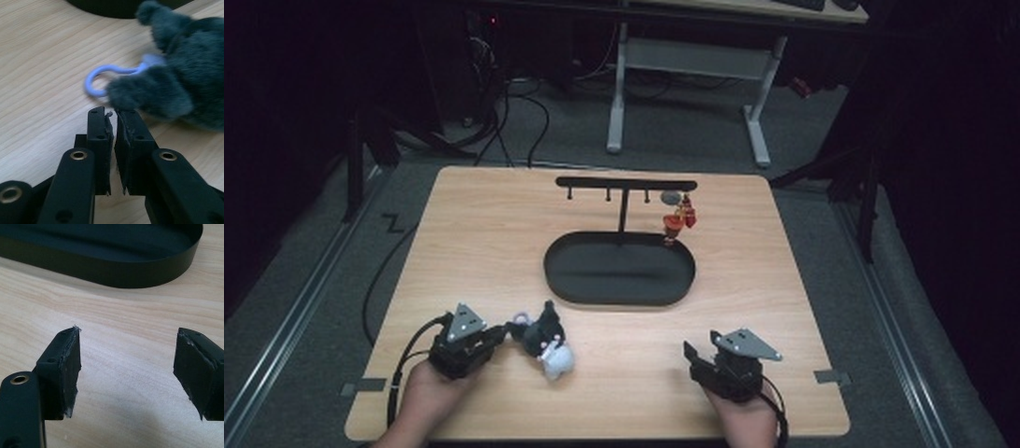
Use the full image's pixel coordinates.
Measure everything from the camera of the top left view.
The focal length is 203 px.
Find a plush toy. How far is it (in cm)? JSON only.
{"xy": [206, 79], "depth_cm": 9.4}
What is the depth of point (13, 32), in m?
0.17
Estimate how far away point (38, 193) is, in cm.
6.3
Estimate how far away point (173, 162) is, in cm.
6.7
